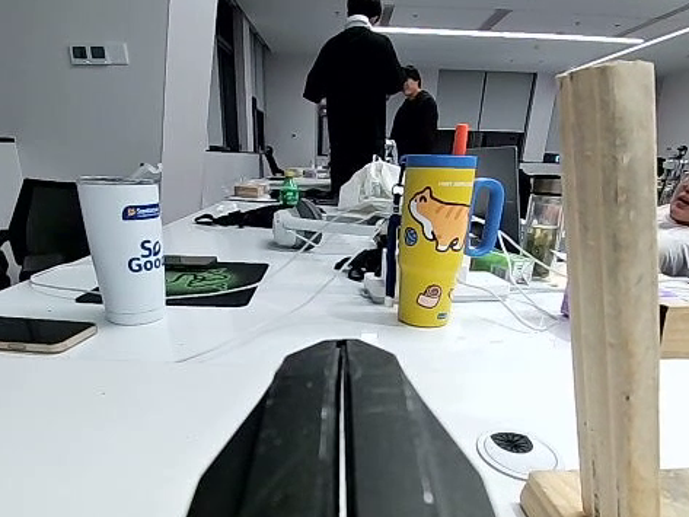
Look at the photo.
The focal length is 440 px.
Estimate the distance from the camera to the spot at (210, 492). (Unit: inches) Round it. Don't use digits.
Two inches

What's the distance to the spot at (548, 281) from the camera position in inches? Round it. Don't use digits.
Thirty-two inches

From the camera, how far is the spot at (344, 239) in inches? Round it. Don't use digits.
Forty-six inches

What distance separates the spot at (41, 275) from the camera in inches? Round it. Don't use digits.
Twenty-nine inches

